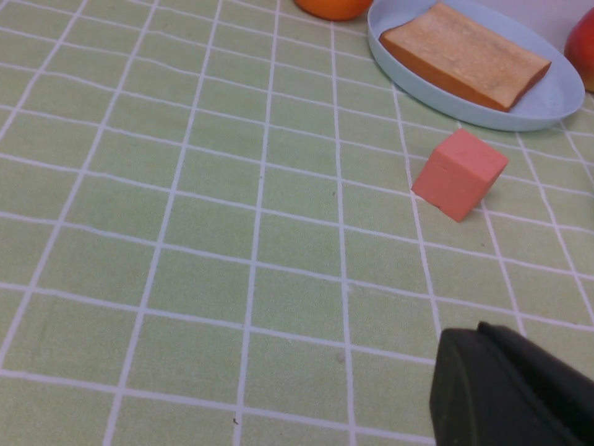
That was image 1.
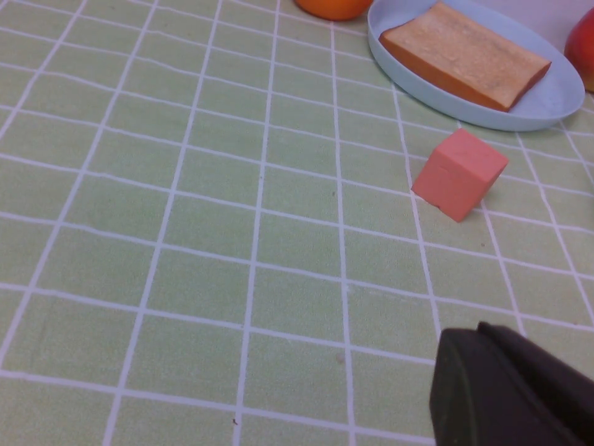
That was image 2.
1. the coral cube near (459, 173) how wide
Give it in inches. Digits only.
1.5
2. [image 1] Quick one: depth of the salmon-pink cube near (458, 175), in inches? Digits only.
12.6
